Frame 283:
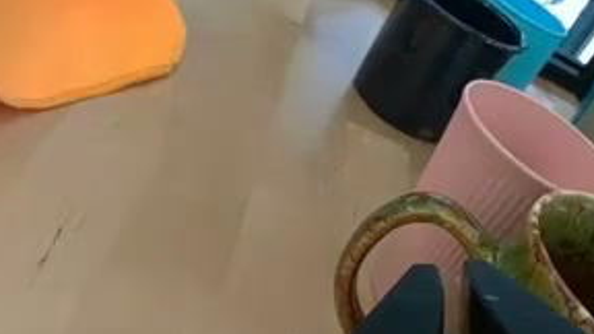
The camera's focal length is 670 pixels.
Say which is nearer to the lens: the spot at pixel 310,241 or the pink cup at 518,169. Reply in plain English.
Looking at the spot at pixel 310,241 and the pink cup at 518,169, the camera sits closer to the pink cup at 518,169.

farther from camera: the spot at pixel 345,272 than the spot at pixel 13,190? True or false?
False.

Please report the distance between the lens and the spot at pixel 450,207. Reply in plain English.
From the lens, the spot at pixel 450,207 is about 21.2 cm away.

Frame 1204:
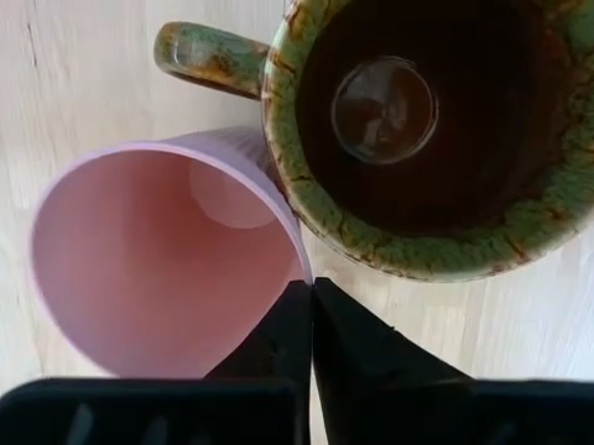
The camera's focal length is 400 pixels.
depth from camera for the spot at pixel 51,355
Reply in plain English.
The camera depth at the spot at pixel 51,355 is 26.3 cm.

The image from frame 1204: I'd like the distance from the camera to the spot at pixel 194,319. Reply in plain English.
The spot at pixel 194,319 appears at a camera distance of 14.4 cm.

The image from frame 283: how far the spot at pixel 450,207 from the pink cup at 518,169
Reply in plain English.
distance from the spot at pixel 450,207 to the pink cup at 518,169 is roughly 4.9 cm

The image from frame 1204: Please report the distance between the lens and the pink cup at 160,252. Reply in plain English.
The estimated depth of the pink cup at 160,252 from the camera is 15.7 cm.

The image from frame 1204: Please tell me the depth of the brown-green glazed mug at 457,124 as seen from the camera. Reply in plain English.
The camera's distance to the brown-green glazed mug at 457,124 comes out to 19.4 cm.

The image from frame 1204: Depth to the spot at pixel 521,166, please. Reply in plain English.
From the look of it, the spot at pixel 521,166 is 14.2 cm from the camera.

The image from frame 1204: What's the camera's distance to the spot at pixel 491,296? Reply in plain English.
Along the camera's viewing axis, the spot at pixel 491,296 is 24.9 cm out.

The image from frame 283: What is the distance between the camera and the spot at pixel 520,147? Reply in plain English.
The range from the camera to the spot at pixel 520,147 is 31.3 cm.

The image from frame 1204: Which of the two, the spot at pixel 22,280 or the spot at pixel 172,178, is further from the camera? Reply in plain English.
Between the spot at pixel 22,280 and the spot at pixel 172,178, the more distant from the lens is the spot at pixel 22,280.

